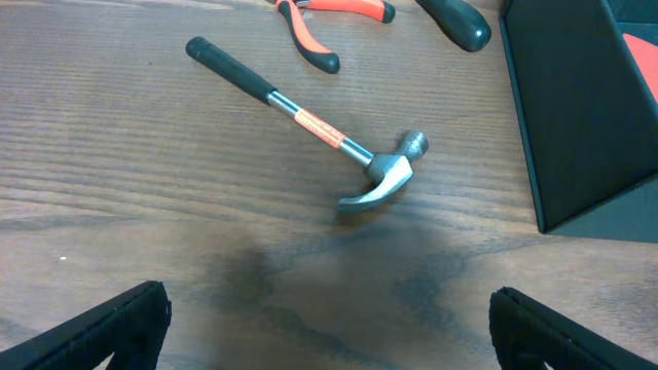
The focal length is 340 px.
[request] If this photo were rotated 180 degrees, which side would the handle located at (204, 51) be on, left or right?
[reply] right
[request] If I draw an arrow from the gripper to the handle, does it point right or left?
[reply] left
